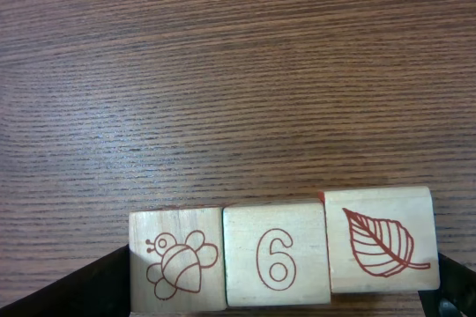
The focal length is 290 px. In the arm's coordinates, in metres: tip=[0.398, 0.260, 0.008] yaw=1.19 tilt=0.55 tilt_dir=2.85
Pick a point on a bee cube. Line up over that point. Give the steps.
Bee cube: at (174, 236)
Going straight down, the gripper lands at: (277, 262)
Error right in the picture ~ -0.029 m
Error up in the picture ~ 0.010 m
Picture right, in the arm's axes = (cos(yaw), sin(yaw)) = (cos(1.19), sin(1.19)) = (0.372, 0.928)
Picture up, in the arm's axes = (-sin(yaw), cos(yaw)) = (-0.928, 0.372)
Move = error right * picture right + error up * picture up = -0.029 * (0.372, 0.928) + 0.010 * (-0.928, 0.372) = (-0.020, -0.023) m
Goal = tip + move = (0.398, 0.260) + (-0.020, -0.023) = (0.378, 0.237) m
Length of the move = sqrt((-0.020)**2 + (-0.023)**2) = 0.030 m
Lined up before the move (within 0.02 m)? 0.030 >= 0.02, so no
